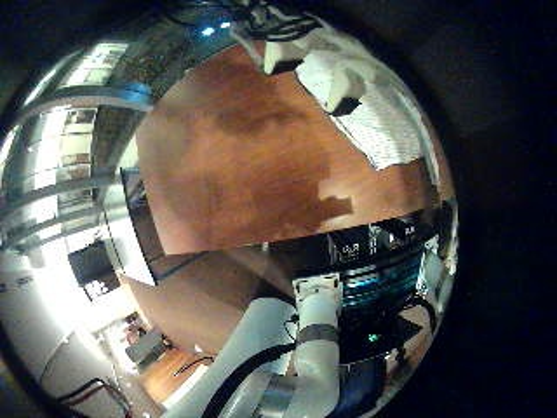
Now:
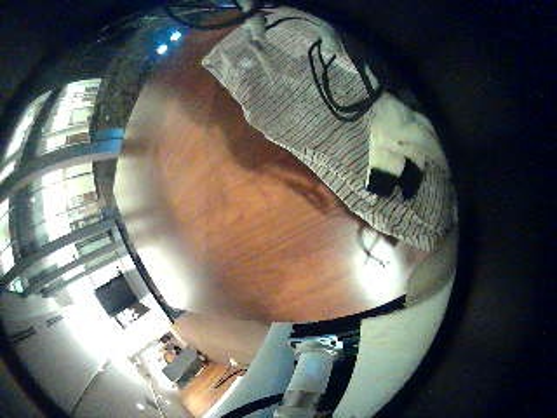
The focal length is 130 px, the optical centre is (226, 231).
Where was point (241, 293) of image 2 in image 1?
[273, 206]
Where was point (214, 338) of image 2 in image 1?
[184, 321]
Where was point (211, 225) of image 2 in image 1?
[264, 147]
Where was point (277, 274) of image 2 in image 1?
[308, 183]
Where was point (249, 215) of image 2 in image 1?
[296, 143]
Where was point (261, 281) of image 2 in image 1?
[295, 190]
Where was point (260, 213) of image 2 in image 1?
[302, 142]
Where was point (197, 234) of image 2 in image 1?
[247, 155]
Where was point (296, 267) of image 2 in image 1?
[321, 178]
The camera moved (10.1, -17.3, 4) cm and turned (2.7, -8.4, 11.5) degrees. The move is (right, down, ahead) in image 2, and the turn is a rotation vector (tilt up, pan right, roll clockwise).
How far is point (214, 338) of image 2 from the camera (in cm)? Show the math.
Match in image 1: (184, 321)
Lens distortion: too large to triangulate
Estimated depth: about 231.2 cm
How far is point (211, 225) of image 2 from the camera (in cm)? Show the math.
Match in image 1: (264, 147)
Lens distortion: too large to triangulate
Estimated depth: about 19.6 cm
